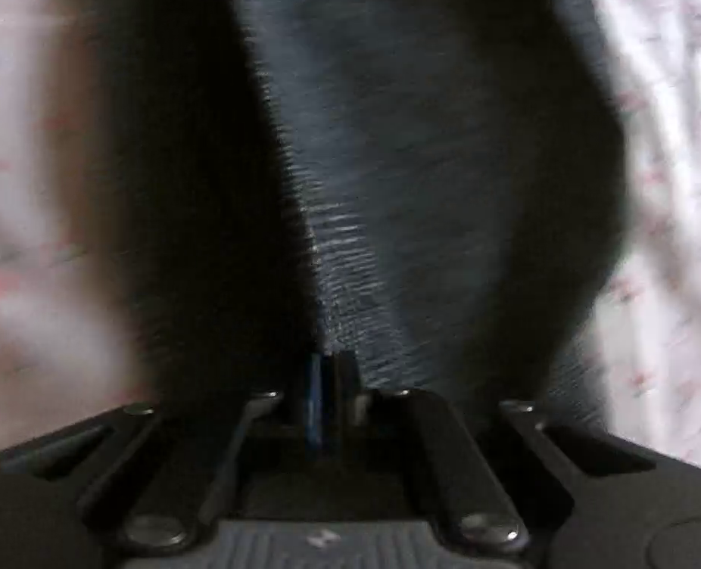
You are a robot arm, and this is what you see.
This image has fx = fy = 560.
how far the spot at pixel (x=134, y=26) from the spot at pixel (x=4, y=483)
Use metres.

about 0.160 m

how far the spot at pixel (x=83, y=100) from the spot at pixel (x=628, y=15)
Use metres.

about 0.281 m

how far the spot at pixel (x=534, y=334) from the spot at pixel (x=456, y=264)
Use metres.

about 0.036 m

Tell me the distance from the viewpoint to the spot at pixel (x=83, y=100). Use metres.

about 0.165 m

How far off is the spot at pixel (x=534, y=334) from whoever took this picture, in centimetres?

about 18.0 cm

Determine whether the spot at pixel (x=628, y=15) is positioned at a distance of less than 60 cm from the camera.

yep

